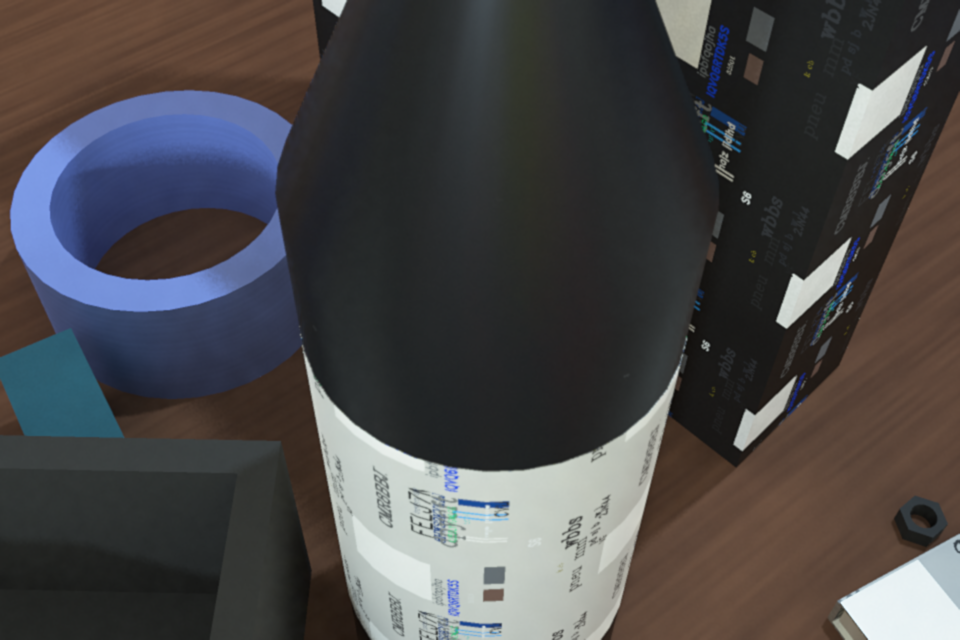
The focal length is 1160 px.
Q: The point at 54,553: more than 15 cm from the lens or not? Return a boolean.
A: True
Q: The nut @ 927,513: more than 20 cm from the lens or not? Return a boolean.
A: True
Q: The point at 12,419: more than 60 cm from the lens or not? Return a boolean.
A: False
Q: The point at 610,258: more than 9 cm from the lens or not? Return a boolean.
A: True
Q: The point at 11,309: more than 30 cm from the lens or not? Return a boolean.
A: True
Q: The point at 389,566: more than 50 cm from the lens or not? Return a boolean.
A: False
Q: Please give distance of the point at 11,309 from the nut @ 927,513. Answer in centimeters.
A: 32.0
Q: Let me check the distance from the point at 389,566 to the point at 54,553. Answer in centimeters.
A: 12.8
